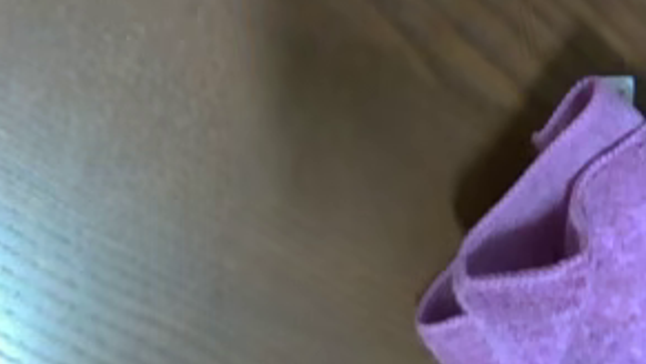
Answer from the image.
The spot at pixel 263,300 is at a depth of 10.9 inches.
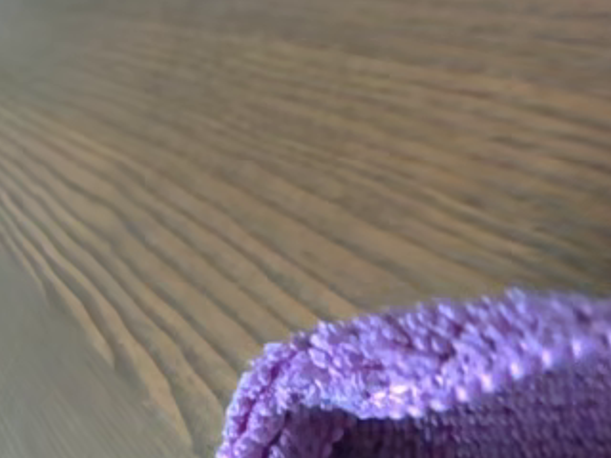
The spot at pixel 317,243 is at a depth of 7.4 inches.
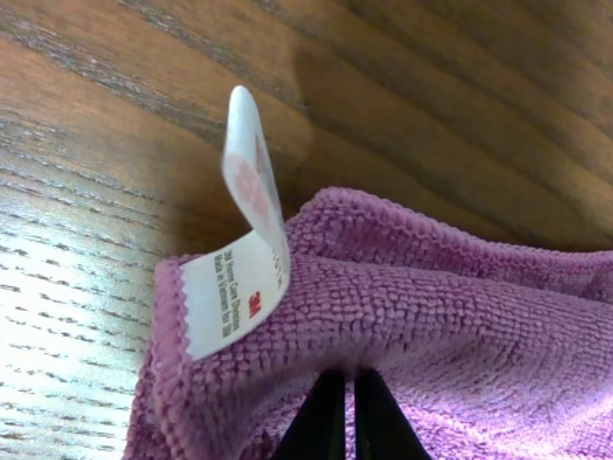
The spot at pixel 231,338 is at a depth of 3.1 inches.
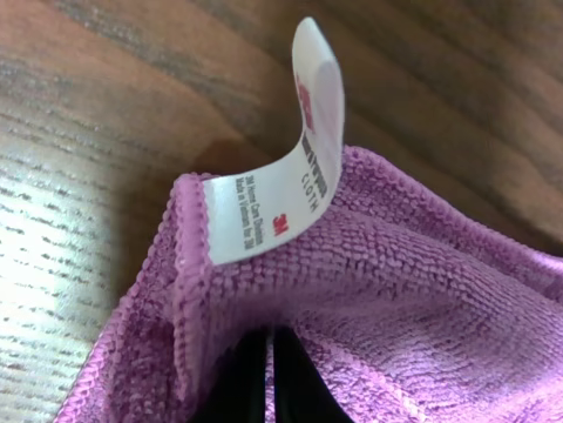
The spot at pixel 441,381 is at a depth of 4.5 inches.
